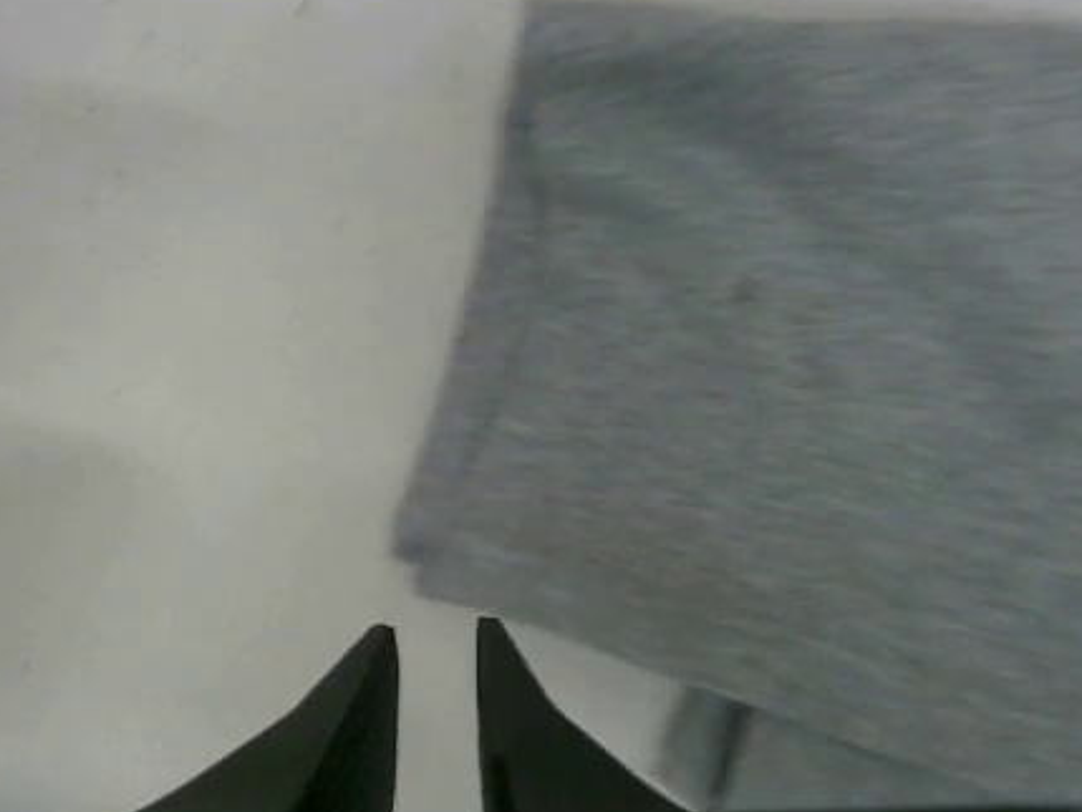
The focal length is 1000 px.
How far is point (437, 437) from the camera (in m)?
0.28
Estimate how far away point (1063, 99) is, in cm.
19.3
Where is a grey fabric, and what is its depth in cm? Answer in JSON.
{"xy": [853, 412], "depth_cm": 22.4}
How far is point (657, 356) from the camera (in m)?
0.24
